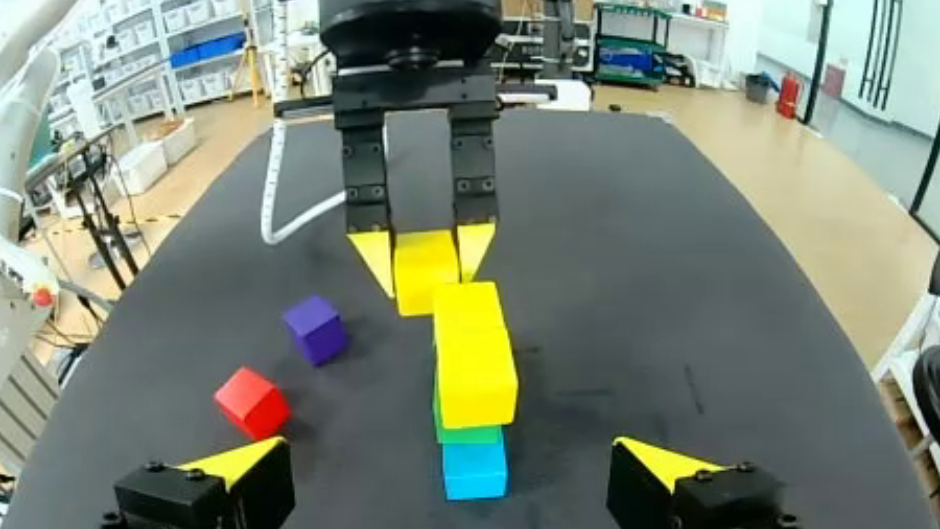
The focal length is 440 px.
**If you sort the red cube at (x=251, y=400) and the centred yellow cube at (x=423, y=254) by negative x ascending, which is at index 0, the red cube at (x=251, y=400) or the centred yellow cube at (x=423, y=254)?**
The centred yellow cube.

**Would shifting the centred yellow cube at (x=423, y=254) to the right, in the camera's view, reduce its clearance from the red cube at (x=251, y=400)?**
No.

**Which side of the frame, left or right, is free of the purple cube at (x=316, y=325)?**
Right.

